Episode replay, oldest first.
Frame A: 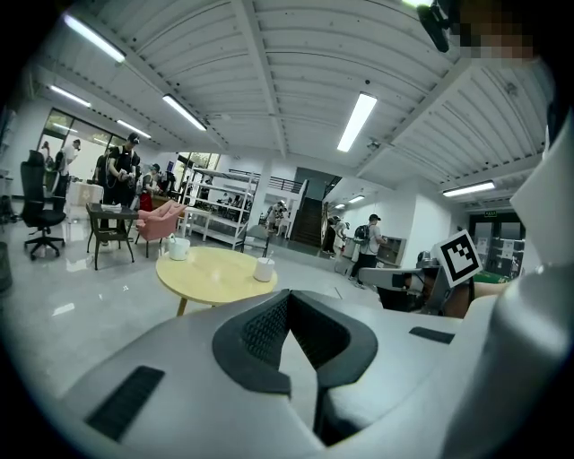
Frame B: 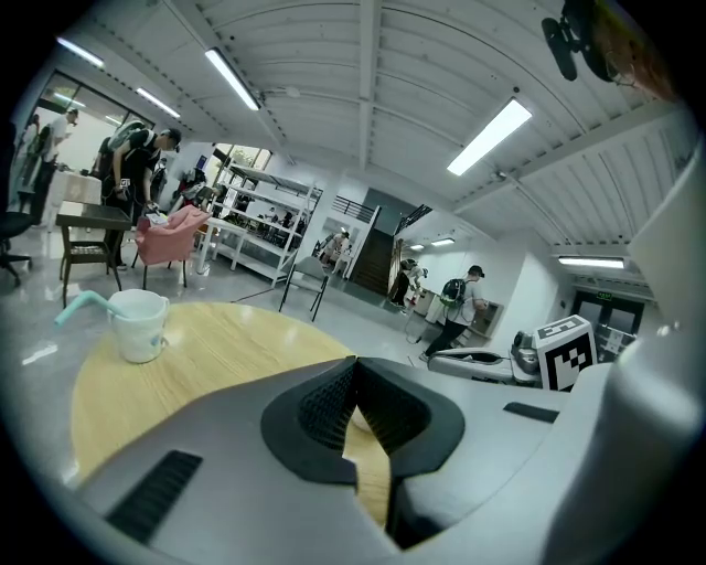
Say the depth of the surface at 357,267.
14.3 feet.
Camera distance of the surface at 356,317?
10.4 feet.
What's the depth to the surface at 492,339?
7.9 feet.
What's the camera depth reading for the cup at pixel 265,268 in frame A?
2.0 feet.
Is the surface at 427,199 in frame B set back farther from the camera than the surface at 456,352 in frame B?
Yes.
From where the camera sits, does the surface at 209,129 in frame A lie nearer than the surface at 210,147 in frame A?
Yes.
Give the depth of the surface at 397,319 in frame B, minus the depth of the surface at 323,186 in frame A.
-3.7 feet.
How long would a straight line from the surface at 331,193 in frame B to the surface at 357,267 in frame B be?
6.4 feet.
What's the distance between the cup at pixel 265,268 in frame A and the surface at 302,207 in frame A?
14.2 feet.
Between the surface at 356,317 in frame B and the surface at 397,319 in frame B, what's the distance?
3.9 feet.
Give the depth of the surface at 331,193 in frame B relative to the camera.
10.1 feet.
